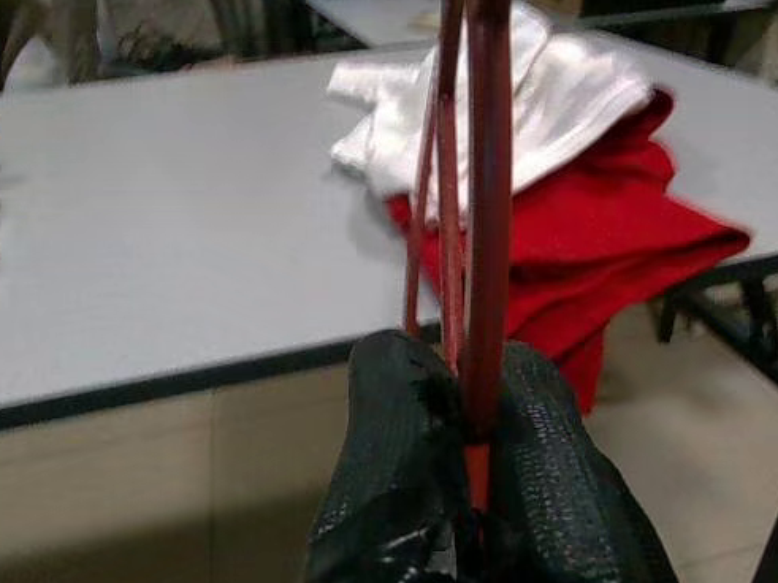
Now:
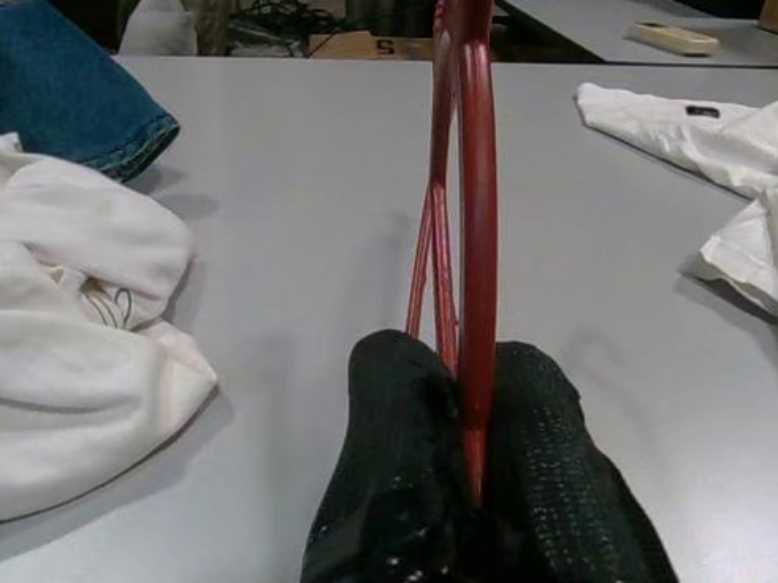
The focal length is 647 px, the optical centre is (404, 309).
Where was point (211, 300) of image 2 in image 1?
[7, 224]
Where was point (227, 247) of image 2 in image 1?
[26, 198]
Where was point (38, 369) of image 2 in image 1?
out of view
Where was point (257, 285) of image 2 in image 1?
[40, 213]
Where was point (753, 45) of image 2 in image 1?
hidden
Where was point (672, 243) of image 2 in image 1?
hidden
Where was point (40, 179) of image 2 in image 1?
out of view
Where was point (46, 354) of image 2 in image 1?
out of view
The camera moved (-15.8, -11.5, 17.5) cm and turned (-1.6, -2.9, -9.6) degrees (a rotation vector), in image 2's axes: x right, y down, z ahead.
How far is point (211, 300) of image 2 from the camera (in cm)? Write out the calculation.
Match in image 1: (7, 224)
Lens distortion: small
Corrected for the turn = (7, 224) rotated by (1.6, 2.9, 9.6) degrees = (69, 147)
Shift in y = 147 − 300 = -153 px
Pixels from centre = 147 − 309 = -162 px
Depth = (focal length × move down − pixels from centre × move ahead) ÷ shift = (647 × (-11.5) − (-162) × 17.5) ÷ (-153) = (-7440.5 − (-2835)) ÷ (-153) = -4605.5 ÷ (-153) = 30.1 cm
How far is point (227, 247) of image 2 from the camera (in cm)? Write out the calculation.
Match in image 1: (26, 198)
Lens distortion: small
Corrected for the turn = (26, 198) rotated by (1.6, 2.9, 9.6) degrees = (91, 125)
Shift in x = 91 − 227 = -136 px
Pixels from centre = 91 − 404 = -313 px
Depth = (focal length × move right − pixels from centre × move ahead) ÷ shift = (647 × (-15.8) − (-313) × 17.5) ÷ (-136) = (-10222.6 − (-5477.5)) ÷ (-136) = -4745.1 ÷ (-136) = 34.9 cm
